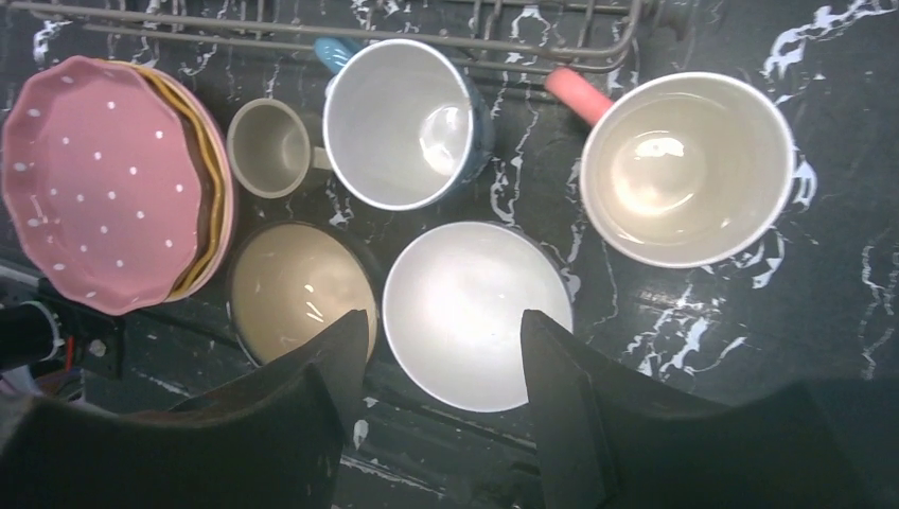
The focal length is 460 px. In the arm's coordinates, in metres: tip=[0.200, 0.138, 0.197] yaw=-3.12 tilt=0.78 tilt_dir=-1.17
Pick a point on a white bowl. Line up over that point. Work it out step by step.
White bowl: pixel (473, 275)
Where the gripper would land: (507, 257)
Error right in the picture ≈ -0.019 m
Error up in the picture ≈ -0.012 m
Picture right, in the arm's axes = (cos(yaw), sin(yaw)) = (cos(-3.12), sin(-3.12)) = (-1.000, -0.022)
Picture up, in the arm's axes = (-sin(yaw), cos(yaw)) = (0.022, -1.000)
Move = error right × picture right + error up × picture up = -0.019 × (-1.000, -0.022) + (-0.012) × (0.022, -1.000) = (0.019, 0.012) m
Target = tip + move = (0.200, 0.138) + (0.019, 0.012) = (0.219, 0.150) m
Distance to move = √(0.019² + 0.012²) = 0.022 m
Lined up to begin with (within 0.02 m)? 0.022 ≥ 0.02, so no
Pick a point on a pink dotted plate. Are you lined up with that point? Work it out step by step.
Pink dotted plate: pixel (101, 182)
Where the gripper would land: (507, 257)
Error right in the picture ≈ -0.336 m
Error up in the picture ≈ 0.044 m
Picture right, in the arm's axes = (cos(yaw), sin(yaw)) = (cos(-3.12), sin(-3.12)) = (-1.000, -0.022)
Picture up, in the arm's axes = (-sin(yaw), cos(yaw)) = (0.022, -1.000)
Move = error right × picture right + error up × picture up = -0.336 × (-1.000, -0.022) + 0.044 × (0.022, -1.000) = (0.337, -0.037) m
Target = tip + move = (0.200, 0.138) + (0.337, -0.037) = (0.537, 0.101) m
Distance to move = √(0.337² + (-0.037)²) = 0.339 m
Lined up (within 0.02 m)? 0.339 ≥ 0.02, so no
